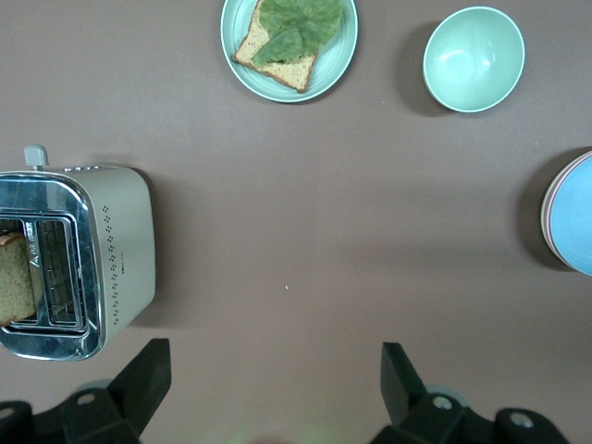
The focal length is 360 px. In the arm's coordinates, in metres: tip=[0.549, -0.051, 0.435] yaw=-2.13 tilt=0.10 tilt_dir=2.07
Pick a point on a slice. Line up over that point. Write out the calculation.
Slice: at (17, 301)
Spot straight below the gripper: (305, 217)
Offset right in the picture ≈ -0.359 m
Offset up in the picture ≈ -0.073 m
Picture right, in the arm's axes = (cos(yaw), sin(yaw)) = (cos(-2.13), sin(-2.13)) = (-0.531, -0.848)
Picture up, in the arm's axes = (-sin(yaw), cos(yaw)) = (0.848, -0.531)
Move = offset right × picture right + offset up × picture up = -0.359 × (-0.531, -0.848) + (-0.073) × (0.848, -0.531) = (0.129, 0.343) m
New position = tip + move = (0.549, -0.051) + (0.129, 0.343) = (0.678, 0.292) m
Length of the move = √(0.129² + 0.343²) = 0.366 m
Lined up to begin with (within 0.02 m)? 0.366 ≥ 0.02, so no
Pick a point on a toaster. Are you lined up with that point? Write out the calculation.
Toaster: at (83, 217)
Spot straight below the gripper: (305, 217)
Offset right in the picture ≈ -0.261 m
Offset up in the picture ≈ 0.031 m
Picture right, in the arm's axes = (cos(yaw), sin(yaw)) = (cos(-2.13), sin(-2.13)) = (-0.531, -0.848)
Picture up, in the arm's axes = (-sin(yaw), cos(yaw)) = (0.848, -0.531)
Move = offset right × picture right + offset up × picture up = -0.261 × (-0.531, -0.848) + 0.031 × (0.848, -0.531) = (0.165, 0.205) m
New position = tip + move = (0.549, -0.051) + (0.165, 0.205) = (0.714, 0.154) m
Length of the move = √(0.165² + 0.205²) = 0.263 m
Lined up (within 0.02 m)? 0.263 ≥ 0.02, so no
